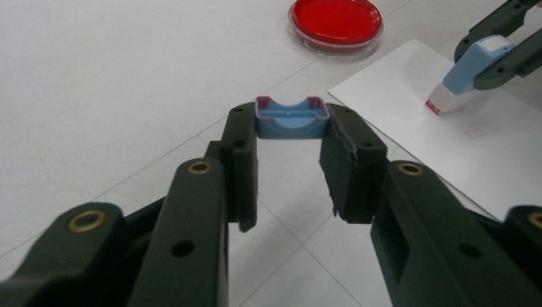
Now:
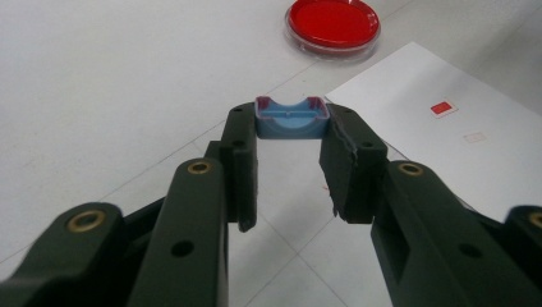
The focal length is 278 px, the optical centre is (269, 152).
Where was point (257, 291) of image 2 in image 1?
[263, 280]
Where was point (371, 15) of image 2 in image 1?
[374, 13]
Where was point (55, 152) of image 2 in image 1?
[62, 145]
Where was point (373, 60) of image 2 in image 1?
[376, 57]
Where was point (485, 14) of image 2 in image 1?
[486, 12]
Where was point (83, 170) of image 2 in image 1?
[90, 162]
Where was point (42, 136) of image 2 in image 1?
[49, 128]
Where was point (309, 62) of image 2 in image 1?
[313, 58]
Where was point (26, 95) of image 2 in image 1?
[32, 88]
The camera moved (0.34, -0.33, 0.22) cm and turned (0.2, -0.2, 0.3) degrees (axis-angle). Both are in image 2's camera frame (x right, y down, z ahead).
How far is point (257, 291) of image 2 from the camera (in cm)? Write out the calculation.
Match in image 1: (263, 280)
Lens distortion: small
Without the rotation = (263, 280) rotated by (-0.2, 0.2, -0.3) degrees = (265, 281)
Shift in y = 281 - 291 = -10 px
Pixels from centre = 281 - 152 = 129 px
Depth = (focal length · move down - pixels from centre · move ahead) / shift = (278 · (-0.33) - 129 · 0.22) / (-10) = (-91.74 - 28.38) / (-10) = -120.12 / (-10) = 12.0 cm
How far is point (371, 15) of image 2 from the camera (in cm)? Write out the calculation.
Match in image 1: (374, 13)
Lens distortion: small
Without the rotation = (374, 13) rotated by (-0.2, 0.2, -0.3) degrees = (374, 13)
Shift in x = 374 - 371 = 3 px, too small to triangulate
Depth by eye ≈ 23.1 cm
